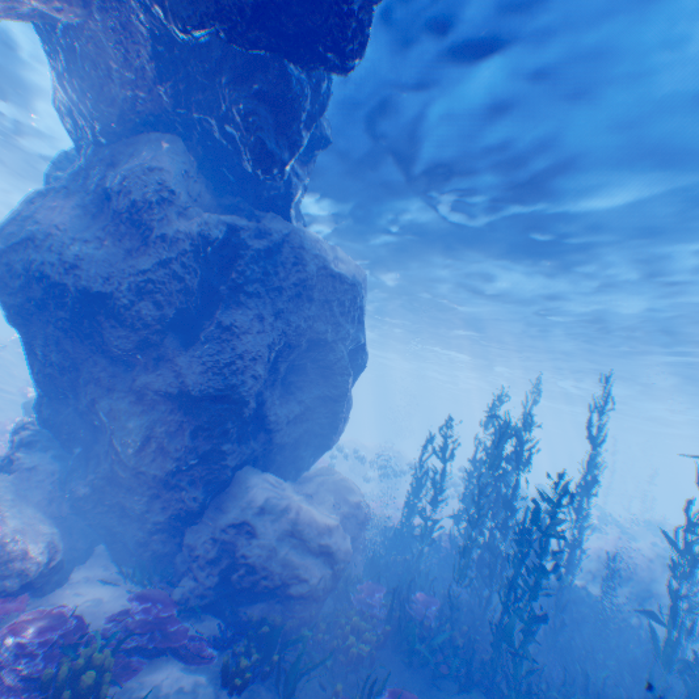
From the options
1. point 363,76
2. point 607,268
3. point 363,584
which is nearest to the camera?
point 363,76

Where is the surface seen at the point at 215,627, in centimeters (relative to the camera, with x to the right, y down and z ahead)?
(-297, 619, 927)

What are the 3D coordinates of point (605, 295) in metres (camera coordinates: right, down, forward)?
(10.39, -2.17, 16.98)

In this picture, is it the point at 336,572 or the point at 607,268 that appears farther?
the point at 607,268

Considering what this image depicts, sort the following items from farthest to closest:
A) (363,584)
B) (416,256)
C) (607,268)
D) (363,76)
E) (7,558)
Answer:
(416,256) → (607,268) → (363,584) → (363,76) → (7,558)

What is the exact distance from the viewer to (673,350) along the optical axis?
20.9 metres

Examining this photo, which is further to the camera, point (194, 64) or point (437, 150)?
point (437, 150)

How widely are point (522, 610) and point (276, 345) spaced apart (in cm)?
833

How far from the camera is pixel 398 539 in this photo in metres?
14.8

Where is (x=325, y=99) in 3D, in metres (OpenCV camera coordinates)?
(-0.49, -5.24, 8.88)

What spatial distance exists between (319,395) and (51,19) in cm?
1012

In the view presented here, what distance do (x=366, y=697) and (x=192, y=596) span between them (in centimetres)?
437

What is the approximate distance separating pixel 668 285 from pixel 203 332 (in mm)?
15482

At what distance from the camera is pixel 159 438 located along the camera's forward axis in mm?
9765

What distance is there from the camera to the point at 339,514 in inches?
480

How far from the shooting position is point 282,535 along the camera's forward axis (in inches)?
387

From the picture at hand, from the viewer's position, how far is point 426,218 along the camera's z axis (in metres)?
15.0

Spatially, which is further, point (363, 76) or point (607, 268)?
point (607, 268)

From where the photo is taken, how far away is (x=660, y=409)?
118ft

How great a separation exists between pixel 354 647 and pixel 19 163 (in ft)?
87.8

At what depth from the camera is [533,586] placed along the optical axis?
365 inches

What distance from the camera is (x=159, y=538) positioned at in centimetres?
1044

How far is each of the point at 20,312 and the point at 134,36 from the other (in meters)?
6.61
